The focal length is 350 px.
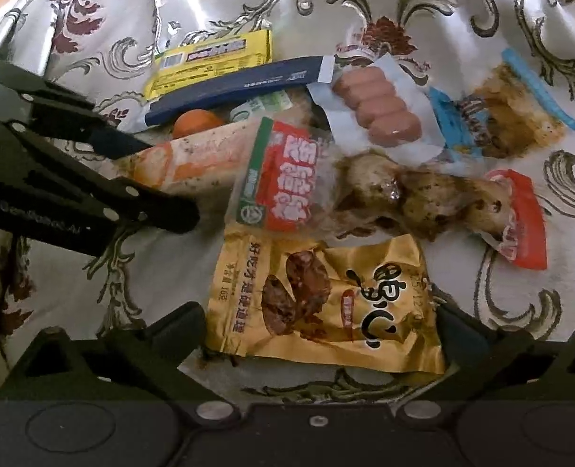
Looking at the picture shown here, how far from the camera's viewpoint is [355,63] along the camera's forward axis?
221mm

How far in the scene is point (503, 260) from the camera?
13.9 centimetres

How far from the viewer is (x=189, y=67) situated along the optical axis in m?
0.251

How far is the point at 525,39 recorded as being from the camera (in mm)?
154

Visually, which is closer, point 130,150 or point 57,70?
point 130,150

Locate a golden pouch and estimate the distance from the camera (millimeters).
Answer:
(325, 303), 139 millimeters

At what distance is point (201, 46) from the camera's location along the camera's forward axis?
0.849 ft

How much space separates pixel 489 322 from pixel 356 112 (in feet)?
0.450

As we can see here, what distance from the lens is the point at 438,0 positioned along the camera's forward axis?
6.56 inches

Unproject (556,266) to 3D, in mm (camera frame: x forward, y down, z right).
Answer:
(126, 16, 121)

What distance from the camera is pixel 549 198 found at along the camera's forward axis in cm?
14.2

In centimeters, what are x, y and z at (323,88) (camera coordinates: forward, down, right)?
(21.1, -9.3, 2.2)

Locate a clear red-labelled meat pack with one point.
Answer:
[409,191]

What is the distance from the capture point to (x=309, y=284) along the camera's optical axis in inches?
5.65

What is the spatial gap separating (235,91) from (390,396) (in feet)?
0.632

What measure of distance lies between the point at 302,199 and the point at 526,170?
12.2 cm

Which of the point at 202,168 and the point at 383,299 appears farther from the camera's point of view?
the point at 202,168

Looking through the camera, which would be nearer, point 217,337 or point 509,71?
point 217,337

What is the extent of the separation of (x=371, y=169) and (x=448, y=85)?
10.2cm
